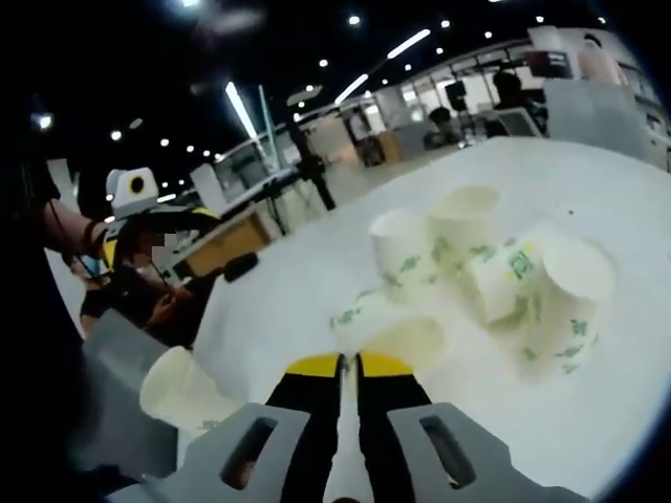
The estimated depth of the spot at x=398, y=89 from the camera is 463 centimetres.
Taking depth into account, the spot at x=479, y=111 and the spot at x=296, y=100 are 458 centimetres apart.
Measured in 3D, the distance from the spot at x=398, y=89 to the spot at x=323, y=102 is 207 centimetres.
The front-to-back separation from the spot at x=257, y=227 back to the spot at x=371, y=72 is 249 centimetres.
Comparing the spot at x=479, y=111 with the spot at x=296, y=100, the object at greater depth is the spot at x=296, y=100.
Looking at the spot at x=323, y=102 and the spot at x=517, y=172, the one further back is the spot at x=323, y=102.
